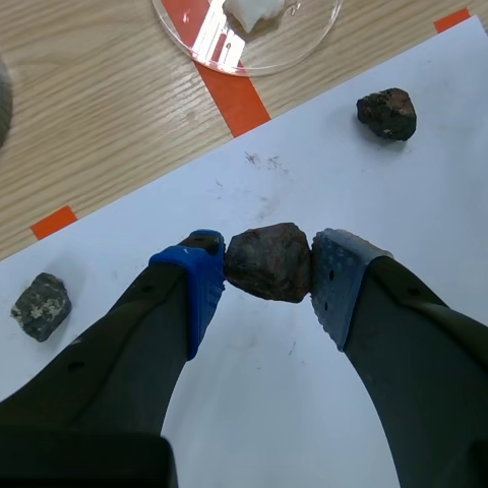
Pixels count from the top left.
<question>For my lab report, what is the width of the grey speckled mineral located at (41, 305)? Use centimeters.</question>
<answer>About 2.7 cm.</answer>
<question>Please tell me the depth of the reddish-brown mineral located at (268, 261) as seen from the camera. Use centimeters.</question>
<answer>Estimated at 13.2 cm.</answer>
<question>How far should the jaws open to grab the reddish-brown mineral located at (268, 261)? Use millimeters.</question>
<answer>About 30 mm.</answer>
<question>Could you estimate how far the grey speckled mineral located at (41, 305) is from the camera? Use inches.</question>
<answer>The camera is 6.3 in from the grey speckled mineral located at (41, 305).</answer>
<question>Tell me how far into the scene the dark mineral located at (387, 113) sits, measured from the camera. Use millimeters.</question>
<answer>The depth is 173 mm.</answer>
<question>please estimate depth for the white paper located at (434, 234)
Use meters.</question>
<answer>0.194 m or so.</answer>
